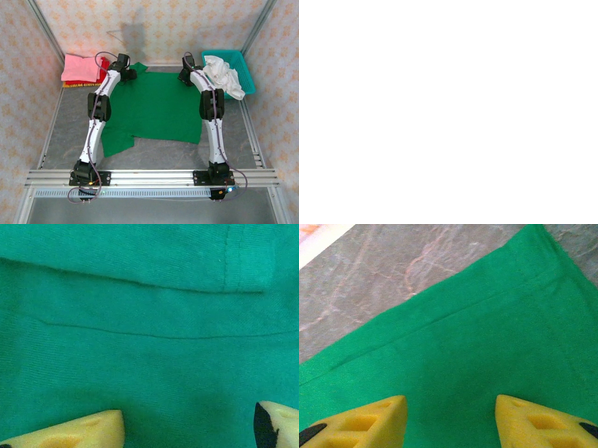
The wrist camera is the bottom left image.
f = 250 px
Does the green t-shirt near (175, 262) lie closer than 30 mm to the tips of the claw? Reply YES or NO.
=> NO
